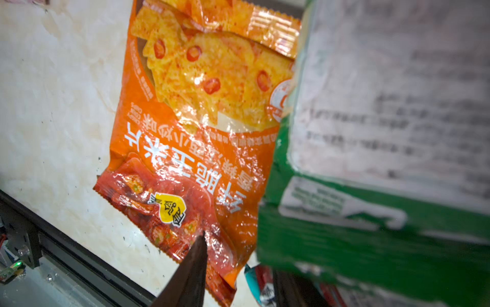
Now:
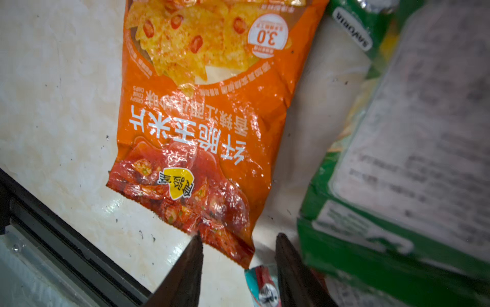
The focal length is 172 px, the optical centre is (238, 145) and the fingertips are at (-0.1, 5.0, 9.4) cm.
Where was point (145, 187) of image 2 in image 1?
[135, 201]
